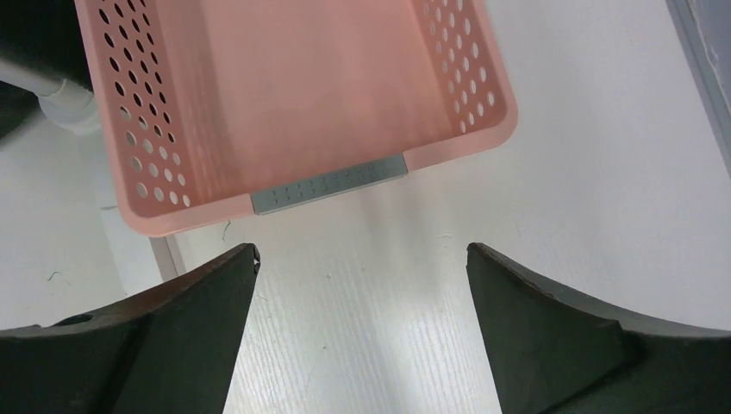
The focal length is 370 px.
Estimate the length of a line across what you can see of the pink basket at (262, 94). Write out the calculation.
Real size ~ 20.7 cm
Edge pixels: (102, 121), (493, 37)
Size in pixels = sqrt((493 - 102)**2 + (121 - 37)**2) = 400 px
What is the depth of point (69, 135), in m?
0.284
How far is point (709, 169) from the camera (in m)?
0.269
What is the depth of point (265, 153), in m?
0.272
